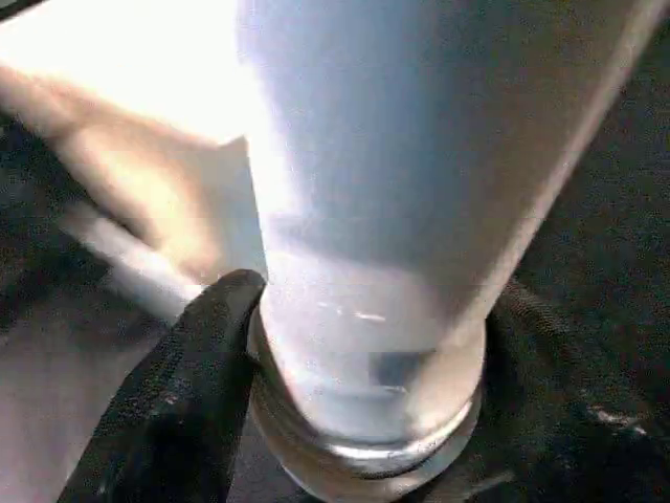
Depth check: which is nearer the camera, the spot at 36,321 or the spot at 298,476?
The spot at 298,476, I think.
